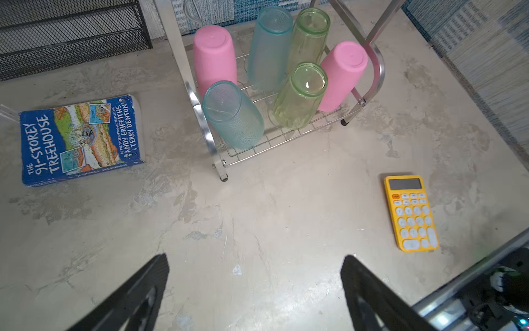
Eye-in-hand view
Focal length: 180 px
Along the viewing direction, how far away is the dish rack at pixel x=322, y=119 (centimeters)? Answer in a sentence. I'd estimate 44.3cm.
Looking at the image, is the yellow calculator situated on the gripper's left or right? Tell me briefly. My answer: right.
The dish rack at pixel x=322, y=119, left or right of the fingertips, and how much (centimeters)? Tell me briefly. Best guess: 17.0cm right.
